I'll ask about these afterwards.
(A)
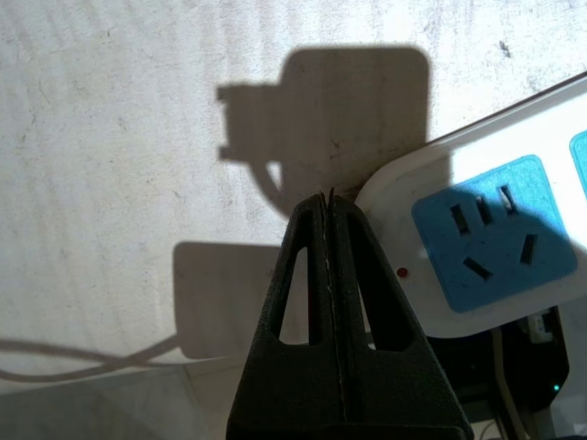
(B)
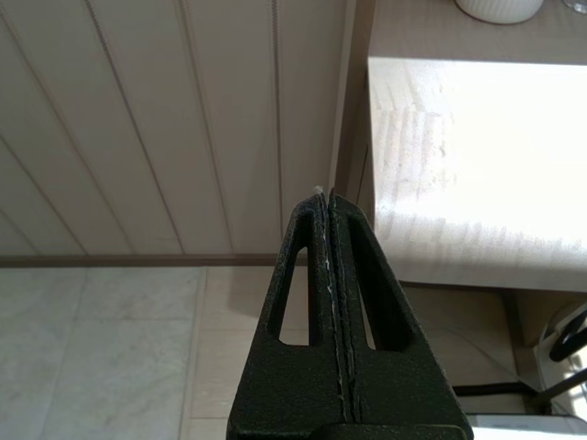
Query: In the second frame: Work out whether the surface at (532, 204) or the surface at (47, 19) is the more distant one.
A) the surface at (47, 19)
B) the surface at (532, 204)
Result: A) the surface at (47, 19)
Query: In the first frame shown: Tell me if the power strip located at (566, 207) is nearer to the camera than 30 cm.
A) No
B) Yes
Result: B) Yes
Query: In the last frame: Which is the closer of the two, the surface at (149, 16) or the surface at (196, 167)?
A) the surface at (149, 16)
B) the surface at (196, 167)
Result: A) the surface at (149, 16)
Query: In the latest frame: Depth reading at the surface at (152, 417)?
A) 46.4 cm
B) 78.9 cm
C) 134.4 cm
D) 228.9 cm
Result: B) 78.9 cm
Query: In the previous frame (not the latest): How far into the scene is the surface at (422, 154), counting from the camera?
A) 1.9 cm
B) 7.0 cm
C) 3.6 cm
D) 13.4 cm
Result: D) 13.4 cm
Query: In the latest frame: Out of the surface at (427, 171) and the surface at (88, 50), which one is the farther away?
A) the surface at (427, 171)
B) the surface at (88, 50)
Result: B) the surface at (88, 50)
